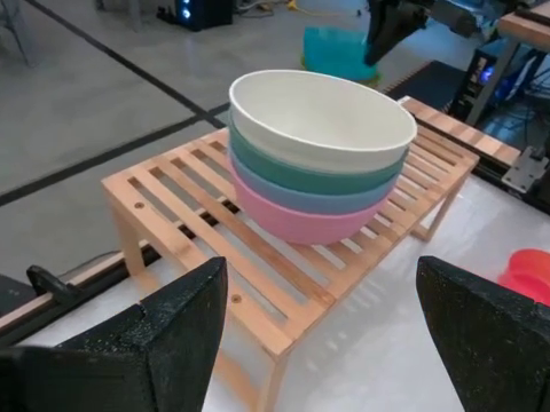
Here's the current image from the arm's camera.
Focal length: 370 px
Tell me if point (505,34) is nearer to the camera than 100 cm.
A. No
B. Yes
A. No
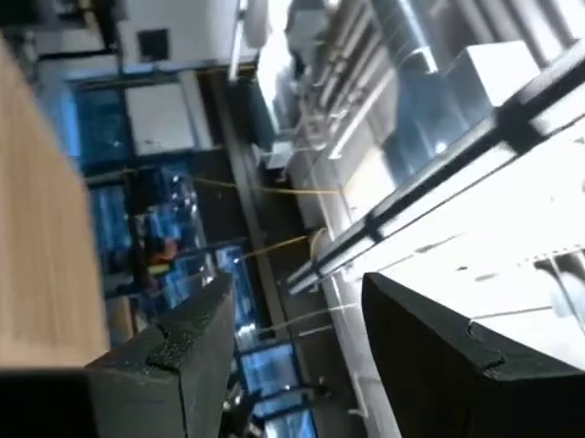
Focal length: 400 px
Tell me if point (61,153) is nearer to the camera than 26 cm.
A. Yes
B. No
B. No
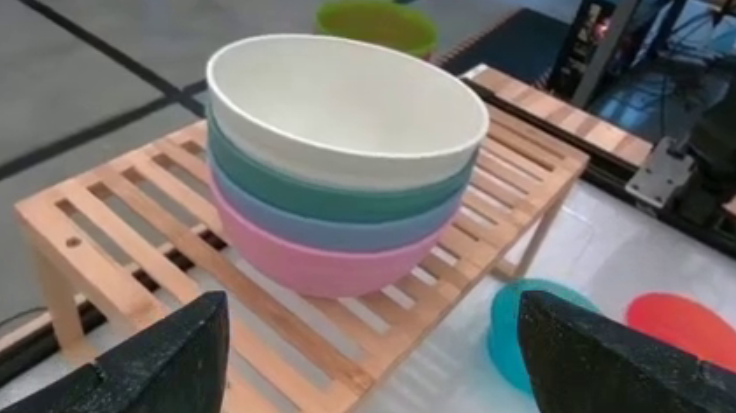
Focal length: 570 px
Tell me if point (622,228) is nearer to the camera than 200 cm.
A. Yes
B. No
A. Yes
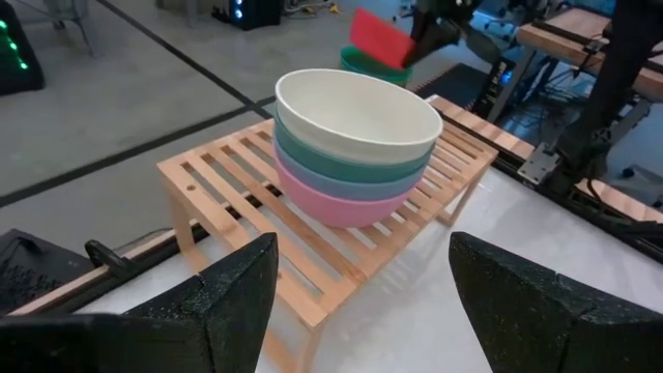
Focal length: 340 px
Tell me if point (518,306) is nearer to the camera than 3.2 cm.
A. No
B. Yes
A. No
